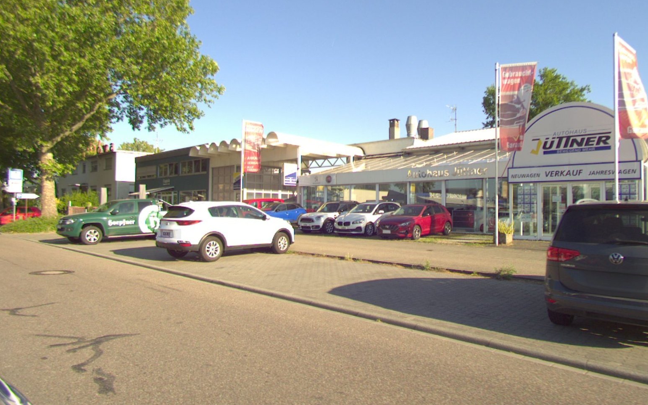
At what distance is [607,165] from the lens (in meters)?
13.5

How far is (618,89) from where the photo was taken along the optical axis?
11959mm

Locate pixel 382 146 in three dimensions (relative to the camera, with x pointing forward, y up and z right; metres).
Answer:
(32.14, 4.23, 4.57)

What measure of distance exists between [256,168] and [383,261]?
15007 mm

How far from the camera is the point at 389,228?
1716cm

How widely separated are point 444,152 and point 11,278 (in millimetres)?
24169

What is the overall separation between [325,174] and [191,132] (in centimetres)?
903

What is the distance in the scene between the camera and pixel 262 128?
2571cm

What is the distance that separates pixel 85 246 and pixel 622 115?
19.3 meters

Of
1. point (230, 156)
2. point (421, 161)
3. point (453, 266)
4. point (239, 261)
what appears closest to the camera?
point (453, 266)

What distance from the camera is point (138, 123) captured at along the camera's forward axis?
2858 centimetres

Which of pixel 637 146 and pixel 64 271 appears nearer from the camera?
pixel 64 271

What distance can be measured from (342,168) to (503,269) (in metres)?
23.4

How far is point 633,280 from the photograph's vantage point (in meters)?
4.31

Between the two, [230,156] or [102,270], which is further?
[230,156]

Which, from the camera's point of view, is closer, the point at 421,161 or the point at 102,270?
the point at 102,270

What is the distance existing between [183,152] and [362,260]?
31591mm

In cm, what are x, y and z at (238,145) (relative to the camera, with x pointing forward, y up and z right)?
(3153, 411, -635)

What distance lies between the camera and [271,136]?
91.9 feet

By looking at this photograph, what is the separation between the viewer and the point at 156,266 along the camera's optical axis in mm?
11639

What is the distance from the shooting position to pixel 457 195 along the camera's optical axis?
27.3 m

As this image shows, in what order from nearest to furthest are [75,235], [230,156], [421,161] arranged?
[75,235] < [421,161] < [230,156]

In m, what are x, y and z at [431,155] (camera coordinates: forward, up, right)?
(27.95, 3.10, 7.31)
